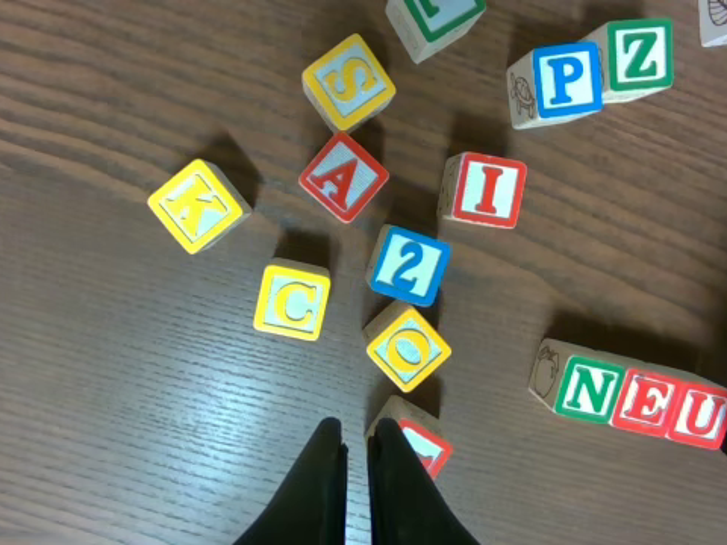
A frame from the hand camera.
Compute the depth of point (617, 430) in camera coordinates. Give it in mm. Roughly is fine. 271
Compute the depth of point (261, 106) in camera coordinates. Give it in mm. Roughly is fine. 233
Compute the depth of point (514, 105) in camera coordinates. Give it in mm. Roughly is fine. 236
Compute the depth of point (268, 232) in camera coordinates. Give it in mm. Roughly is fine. 241
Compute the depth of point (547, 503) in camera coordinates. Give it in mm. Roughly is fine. 273
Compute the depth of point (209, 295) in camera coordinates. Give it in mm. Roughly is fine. 242
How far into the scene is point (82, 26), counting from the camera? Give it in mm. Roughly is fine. 221
